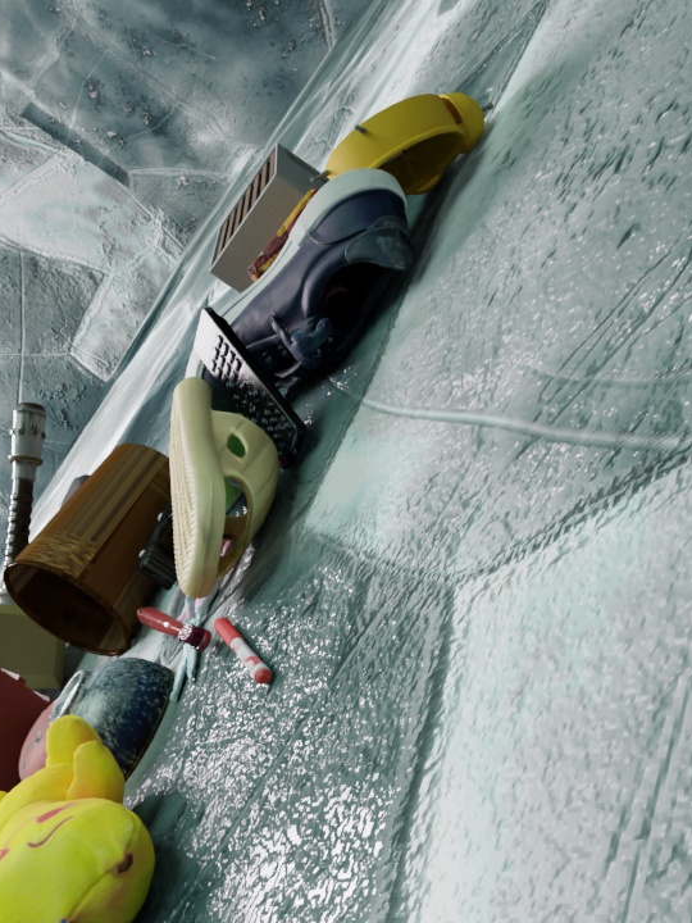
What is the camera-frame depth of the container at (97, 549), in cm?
111.0
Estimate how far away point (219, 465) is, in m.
0.87
